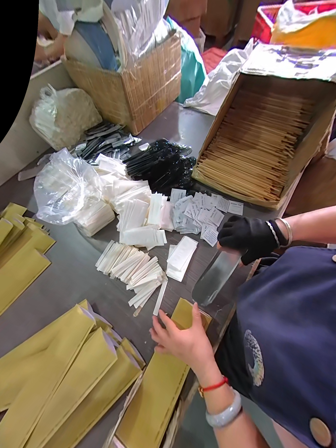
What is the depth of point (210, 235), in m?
0.445
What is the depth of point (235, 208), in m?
0.483
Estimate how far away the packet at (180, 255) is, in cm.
42.8
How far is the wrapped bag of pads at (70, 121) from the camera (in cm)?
59.2
